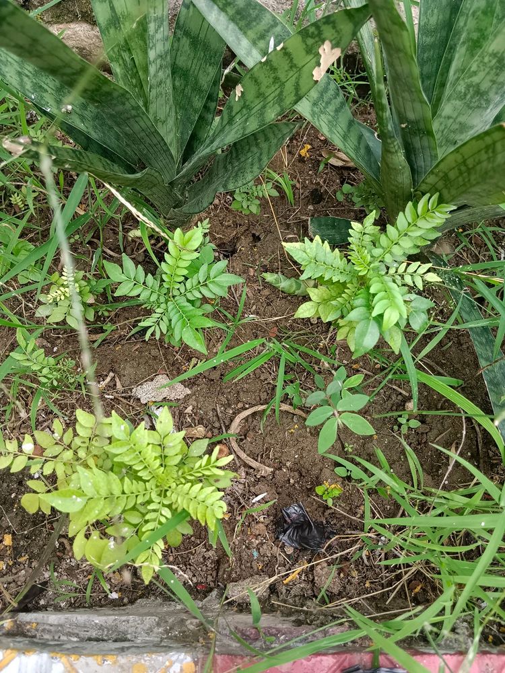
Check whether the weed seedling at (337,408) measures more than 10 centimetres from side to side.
Nope.
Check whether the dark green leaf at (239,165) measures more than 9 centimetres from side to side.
Nope.
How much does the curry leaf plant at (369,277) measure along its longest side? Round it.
20 centimetres.
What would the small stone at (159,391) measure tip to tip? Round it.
7 centimetres.
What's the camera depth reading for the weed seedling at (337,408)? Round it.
66 centimetres.
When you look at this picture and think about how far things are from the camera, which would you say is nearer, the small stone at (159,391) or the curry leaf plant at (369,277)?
The curry leaf plant.
